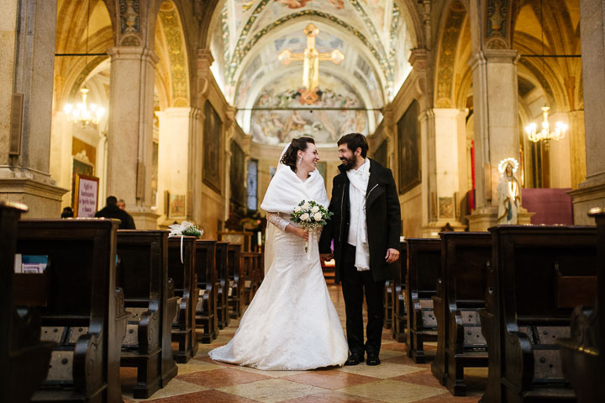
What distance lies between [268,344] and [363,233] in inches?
46.5

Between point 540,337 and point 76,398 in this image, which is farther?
point 540,337

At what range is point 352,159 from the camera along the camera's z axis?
4.83m

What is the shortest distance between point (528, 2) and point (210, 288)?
12.9 meters

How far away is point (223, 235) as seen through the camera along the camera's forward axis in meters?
16.2

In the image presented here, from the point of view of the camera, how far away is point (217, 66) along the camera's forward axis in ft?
64.8

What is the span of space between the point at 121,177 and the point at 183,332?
20.5 feet

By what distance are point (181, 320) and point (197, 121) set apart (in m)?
11.4

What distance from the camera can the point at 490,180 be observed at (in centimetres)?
1034

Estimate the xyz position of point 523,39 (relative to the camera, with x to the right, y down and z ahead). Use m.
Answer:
(6.76, -4.92, 17.02)

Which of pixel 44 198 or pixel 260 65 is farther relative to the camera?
pixel 260 65

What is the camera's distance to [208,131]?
1780cm

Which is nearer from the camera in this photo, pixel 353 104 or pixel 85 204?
pixel 85 204

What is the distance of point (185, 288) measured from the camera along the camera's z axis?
5.17 m

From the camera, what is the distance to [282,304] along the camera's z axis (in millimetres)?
4613

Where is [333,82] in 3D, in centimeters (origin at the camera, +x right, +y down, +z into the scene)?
(159, -620, 2898)

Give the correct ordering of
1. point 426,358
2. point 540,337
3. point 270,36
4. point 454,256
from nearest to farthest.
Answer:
point 540,337 < point 454,256 < point 426,358 < point 270,36

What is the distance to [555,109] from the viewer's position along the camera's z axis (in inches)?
681

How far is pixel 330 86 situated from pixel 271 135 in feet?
13.2

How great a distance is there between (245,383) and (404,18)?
47.6ft

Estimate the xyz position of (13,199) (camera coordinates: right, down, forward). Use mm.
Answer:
(-2777, -16, 5363)

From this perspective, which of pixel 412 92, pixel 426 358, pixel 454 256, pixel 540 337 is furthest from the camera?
pixel 412 92

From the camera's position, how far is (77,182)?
9.05m
